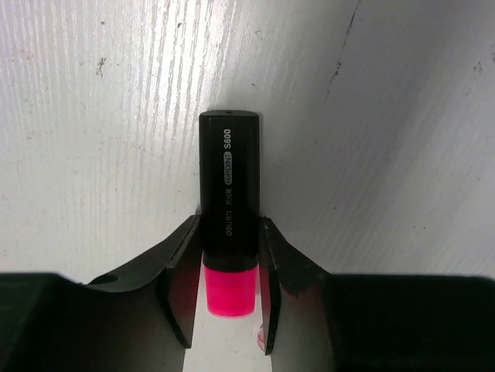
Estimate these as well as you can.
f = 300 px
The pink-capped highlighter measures 1.0 inches across.
